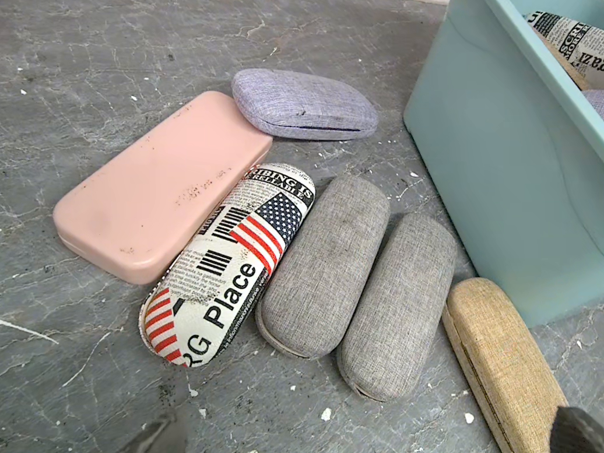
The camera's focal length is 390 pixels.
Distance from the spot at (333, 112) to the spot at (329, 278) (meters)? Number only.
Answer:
0.15
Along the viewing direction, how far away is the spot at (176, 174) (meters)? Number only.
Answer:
0.30
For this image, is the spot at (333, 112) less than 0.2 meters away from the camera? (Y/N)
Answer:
N
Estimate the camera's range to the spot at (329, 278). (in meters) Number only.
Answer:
0.27
